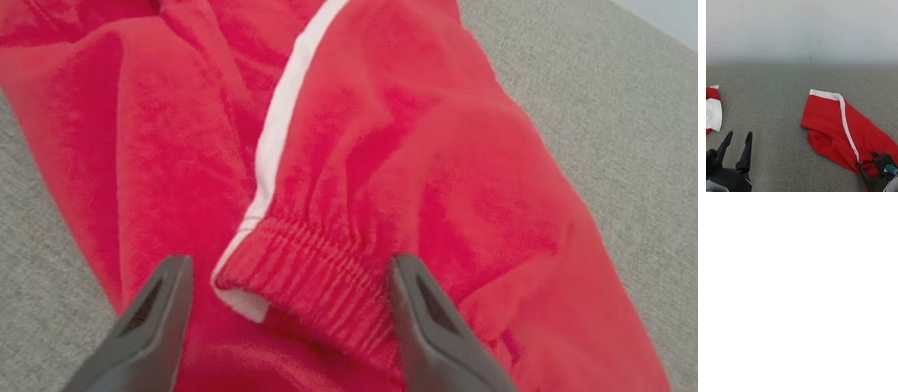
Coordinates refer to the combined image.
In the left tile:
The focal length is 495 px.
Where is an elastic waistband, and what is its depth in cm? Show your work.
Location: (316, 283)
Opposite edges: (308, 329), (350, 248)
Span in pixels = √((350 − 308)² + (329 − 248)²) = 91 px
Physical span ≈ 2.1 cm
Depth = focal length × physical span / span in pixels = 495 × 2.1 / 91 = 11.4 cm
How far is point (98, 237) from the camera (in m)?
0.12
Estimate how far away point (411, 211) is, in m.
0.12
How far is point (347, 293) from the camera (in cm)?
10.9
